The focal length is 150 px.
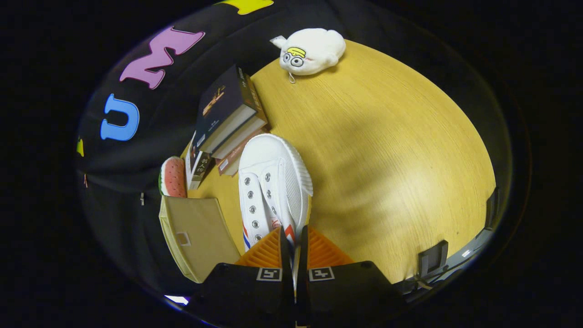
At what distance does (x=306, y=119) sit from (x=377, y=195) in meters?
0.22

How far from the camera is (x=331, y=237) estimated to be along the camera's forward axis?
0.23 m

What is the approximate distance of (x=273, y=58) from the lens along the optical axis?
1.648 ft

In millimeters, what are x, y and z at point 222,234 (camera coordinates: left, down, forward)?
(202, 202, 338)

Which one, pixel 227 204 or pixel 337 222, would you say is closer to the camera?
pixel 337 222

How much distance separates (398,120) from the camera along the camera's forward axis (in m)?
0.20

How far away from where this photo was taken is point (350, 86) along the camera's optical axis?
25.3 cm

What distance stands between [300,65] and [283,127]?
0.592 ft

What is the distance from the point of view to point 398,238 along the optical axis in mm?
166

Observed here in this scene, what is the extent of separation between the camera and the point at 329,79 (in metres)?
0.28

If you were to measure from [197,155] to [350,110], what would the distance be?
43.1 cm

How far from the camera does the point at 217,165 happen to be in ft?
1.18

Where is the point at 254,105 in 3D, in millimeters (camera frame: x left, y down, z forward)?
(81, -146, 260)

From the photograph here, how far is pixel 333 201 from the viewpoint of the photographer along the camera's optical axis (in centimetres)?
23.8

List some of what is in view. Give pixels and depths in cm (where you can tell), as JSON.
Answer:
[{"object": "white plush toy", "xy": [312, 50]}, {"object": "beige box", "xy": [196, 233], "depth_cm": 27.5}, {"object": "watermelon-slice toy", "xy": [173, 176], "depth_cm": 52.3}, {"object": "wooden table", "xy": [387, 151], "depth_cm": 20.3}, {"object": "white canvas shoe", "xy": [272, 187], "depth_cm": 15.1}]

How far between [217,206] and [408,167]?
1.553 ft

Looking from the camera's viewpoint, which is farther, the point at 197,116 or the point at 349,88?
the point at 197,116

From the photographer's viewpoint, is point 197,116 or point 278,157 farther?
point 197,116
